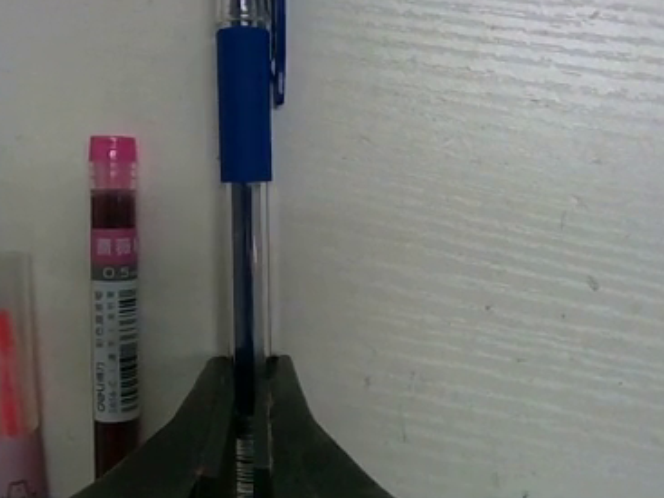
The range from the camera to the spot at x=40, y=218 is 148 millimeters.
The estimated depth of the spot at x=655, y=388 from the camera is 151 millimeters.
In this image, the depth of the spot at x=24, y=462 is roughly 149 millimeters.
